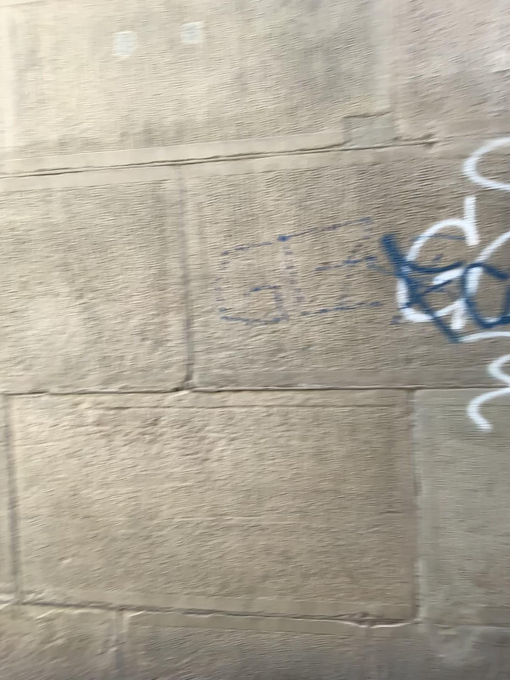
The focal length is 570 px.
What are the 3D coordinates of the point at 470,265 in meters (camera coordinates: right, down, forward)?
(0.78, -0.26, 2.06)

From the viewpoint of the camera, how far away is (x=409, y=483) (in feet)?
7.02

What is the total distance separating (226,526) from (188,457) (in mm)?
312

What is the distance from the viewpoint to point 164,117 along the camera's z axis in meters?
2.22

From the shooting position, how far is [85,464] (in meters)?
2.36

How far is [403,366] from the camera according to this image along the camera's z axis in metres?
2.12

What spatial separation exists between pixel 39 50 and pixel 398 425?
206cm

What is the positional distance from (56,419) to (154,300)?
66cm

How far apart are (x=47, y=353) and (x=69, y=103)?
102cm

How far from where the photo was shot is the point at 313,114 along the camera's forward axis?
2.12m

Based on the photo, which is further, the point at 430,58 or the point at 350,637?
the point at 350,637

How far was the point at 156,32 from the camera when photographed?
2205 millimetres

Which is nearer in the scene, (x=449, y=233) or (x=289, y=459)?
(x=449, y=233)

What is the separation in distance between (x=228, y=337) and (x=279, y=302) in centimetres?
24

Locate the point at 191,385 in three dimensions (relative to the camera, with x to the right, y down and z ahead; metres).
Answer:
(-0.26, 0.19, 2.27)

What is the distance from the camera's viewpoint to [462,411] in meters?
2.09

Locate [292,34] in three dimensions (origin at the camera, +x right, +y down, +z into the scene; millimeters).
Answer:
(135, -1134, 2121)

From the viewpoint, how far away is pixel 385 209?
210cm

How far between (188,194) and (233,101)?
0.39 meters

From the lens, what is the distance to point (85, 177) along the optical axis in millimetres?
2285
